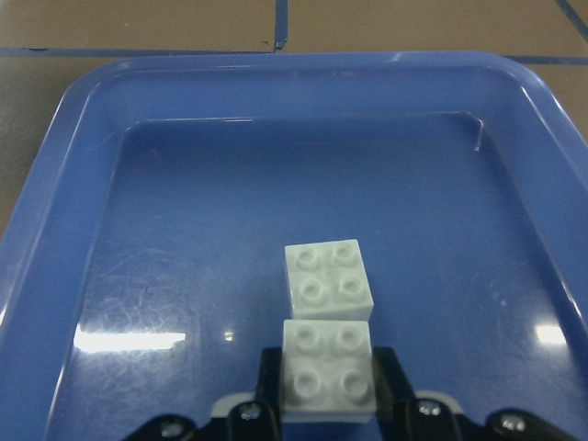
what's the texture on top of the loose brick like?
it has round raised studs on top, arranged two by two.
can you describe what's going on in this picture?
a black gripper is holding a pale toy brick over a shallow tray. another pale brick sits in the tray just beyond it. the tray is resting on a tiled-looking surface.
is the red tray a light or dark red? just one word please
blue
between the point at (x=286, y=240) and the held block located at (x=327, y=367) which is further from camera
The point at (x=286, y=240)
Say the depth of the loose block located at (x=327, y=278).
173 mm
